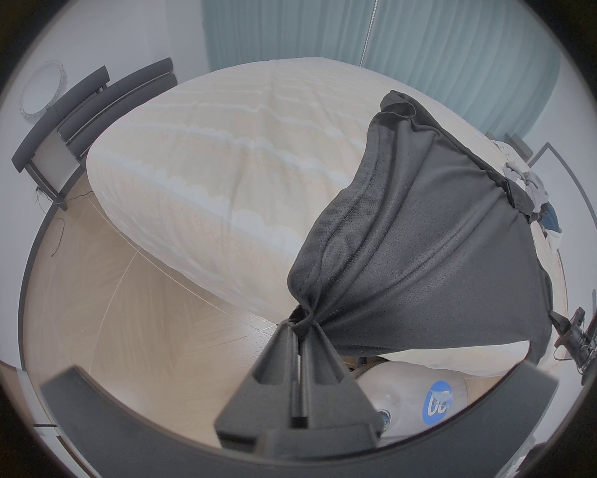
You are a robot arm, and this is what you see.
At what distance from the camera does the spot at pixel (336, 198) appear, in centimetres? Its depth is about 12.0 centimetres.
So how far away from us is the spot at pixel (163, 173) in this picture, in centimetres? I'd say 12.2 centimetres.
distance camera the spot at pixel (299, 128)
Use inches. Roughly 6.4 inches.
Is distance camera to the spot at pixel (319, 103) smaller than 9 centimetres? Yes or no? No
